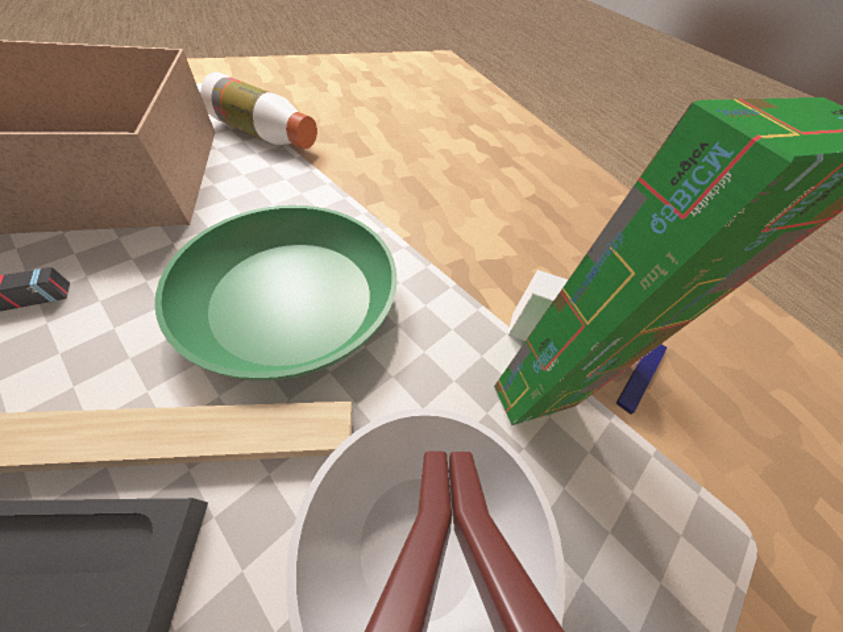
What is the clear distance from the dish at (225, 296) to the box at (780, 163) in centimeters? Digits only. 7.9
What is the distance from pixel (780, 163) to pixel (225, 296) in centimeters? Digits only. 26.3
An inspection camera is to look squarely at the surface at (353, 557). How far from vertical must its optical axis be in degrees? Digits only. 51
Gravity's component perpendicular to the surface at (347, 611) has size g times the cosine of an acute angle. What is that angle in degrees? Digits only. 57
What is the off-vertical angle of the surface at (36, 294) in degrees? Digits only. 0
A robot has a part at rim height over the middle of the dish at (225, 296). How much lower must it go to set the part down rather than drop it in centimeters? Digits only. 2.4
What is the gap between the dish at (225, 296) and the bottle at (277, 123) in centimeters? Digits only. 11.0
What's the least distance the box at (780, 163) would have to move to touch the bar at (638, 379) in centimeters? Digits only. 2.9
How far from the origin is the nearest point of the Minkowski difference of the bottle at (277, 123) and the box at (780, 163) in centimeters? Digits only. 29.5
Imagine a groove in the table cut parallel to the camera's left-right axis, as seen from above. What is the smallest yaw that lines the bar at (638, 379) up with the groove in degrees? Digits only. 47
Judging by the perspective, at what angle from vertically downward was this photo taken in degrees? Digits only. 36
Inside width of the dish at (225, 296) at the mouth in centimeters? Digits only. 13.9
